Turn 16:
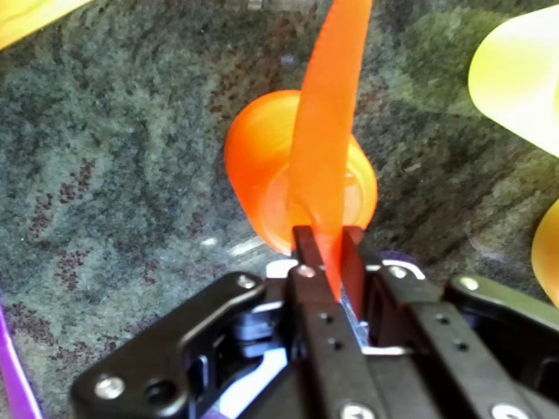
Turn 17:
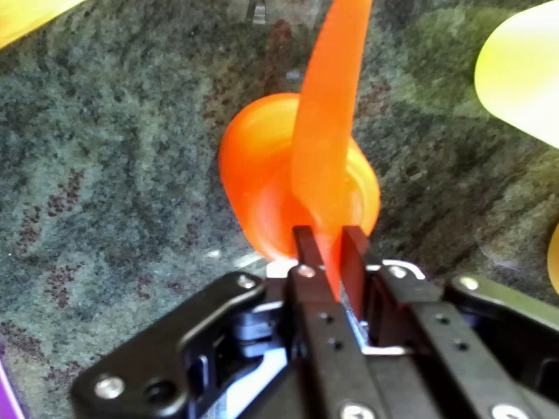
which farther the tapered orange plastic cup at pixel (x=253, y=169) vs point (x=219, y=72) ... point (x=219, y=72)
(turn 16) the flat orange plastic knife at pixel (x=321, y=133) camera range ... 15.3 cm
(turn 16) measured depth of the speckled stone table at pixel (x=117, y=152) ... 24.8 cm
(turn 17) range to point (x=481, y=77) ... 23.7 cm
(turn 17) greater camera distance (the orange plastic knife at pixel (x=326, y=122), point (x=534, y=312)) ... the orange plastic knife at pixel (x=326, y=122)
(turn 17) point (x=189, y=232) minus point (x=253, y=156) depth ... 7.1 cm
